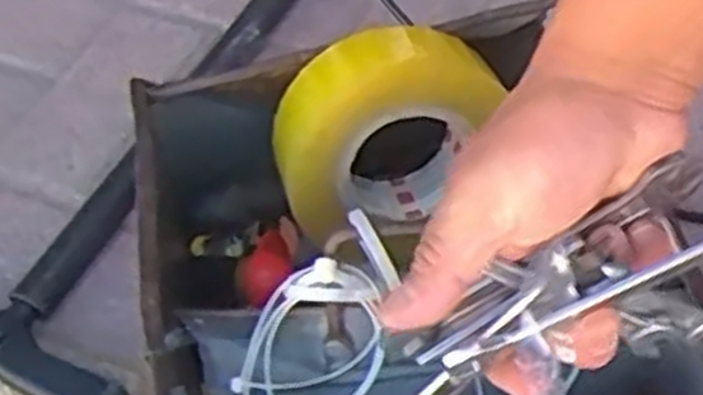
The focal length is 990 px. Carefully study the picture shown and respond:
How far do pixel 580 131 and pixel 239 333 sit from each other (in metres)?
0.23

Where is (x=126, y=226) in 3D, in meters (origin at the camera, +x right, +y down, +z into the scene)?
(-0.159, 0.020, 0.728)

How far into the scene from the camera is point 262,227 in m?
0.67

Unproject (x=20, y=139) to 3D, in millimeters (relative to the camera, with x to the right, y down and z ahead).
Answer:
(-251, -46, 788)

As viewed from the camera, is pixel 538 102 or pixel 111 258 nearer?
pixel 538 102

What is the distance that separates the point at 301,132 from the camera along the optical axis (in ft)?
1.80

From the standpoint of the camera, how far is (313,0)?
33.67 inches

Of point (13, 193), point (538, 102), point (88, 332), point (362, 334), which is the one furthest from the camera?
point (13, 193)

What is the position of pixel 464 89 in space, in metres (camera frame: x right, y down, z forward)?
(0.066, -0.063, 0.569)

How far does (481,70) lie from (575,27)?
21.8cm

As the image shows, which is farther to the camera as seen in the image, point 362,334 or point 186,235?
point 186,235

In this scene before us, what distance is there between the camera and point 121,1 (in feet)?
2.87

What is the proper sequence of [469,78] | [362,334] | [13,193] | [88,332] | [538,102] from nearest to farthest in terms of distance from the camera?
[538,102]
[362,334]
[469,78]
[88,332]
[13,193]

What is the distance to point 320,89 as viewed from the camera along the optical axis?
1.822 feet

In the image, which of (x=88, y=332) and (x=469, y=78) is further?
(x=88, y=332)

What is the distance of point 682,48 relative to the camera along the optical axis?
13.86 inches

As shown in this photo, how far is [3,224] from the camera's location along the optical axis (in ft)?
2.44

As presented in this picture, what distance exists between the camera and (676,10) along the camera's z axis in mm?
345

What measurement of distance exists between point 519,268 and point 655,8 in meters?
0.12

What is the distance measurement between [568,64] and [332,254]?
17.2 centimetres

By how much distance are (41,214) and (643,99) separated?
0.52m

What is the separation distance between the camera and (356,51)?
1.858ft
